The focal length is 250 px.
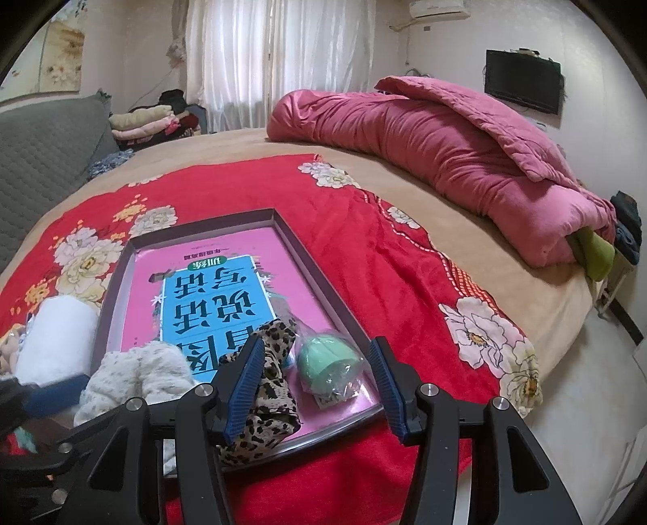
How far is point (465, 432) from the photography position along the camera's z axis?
61mm

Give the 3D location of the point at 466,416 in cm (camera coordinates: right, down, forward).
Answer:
(4.9, 4.7, 6.3)

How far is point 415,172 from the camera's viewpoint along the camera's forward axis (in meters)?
0.628

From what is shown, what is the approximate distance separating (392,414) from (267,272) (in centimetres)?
22.9

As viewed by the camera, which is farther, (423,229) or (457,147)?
(457,147)

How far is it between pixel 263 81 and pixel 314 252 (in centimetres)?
279.9

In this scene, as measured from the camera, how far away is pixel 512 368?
0.633 ft

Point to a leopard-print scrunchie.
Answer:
(263,388)

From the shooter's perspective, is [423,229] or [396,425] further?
[423,229]

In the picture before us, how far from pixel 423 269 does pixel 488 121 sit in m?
0.399

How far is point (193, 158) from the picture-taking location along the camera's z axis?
31.99 inches

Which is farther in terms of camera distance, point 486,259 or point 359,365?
point 486,259

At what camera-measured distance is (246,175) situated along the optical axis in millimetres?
564

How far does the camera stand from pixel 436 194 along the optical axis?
1.853 ft

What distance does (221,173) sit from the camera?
575mm

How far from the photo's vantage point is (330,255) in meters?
0.302

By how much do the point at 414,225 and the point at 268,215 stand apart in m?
0.227

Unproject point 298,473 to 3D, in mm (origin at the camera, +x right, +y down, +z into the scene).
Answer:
(-13, 123, 120)
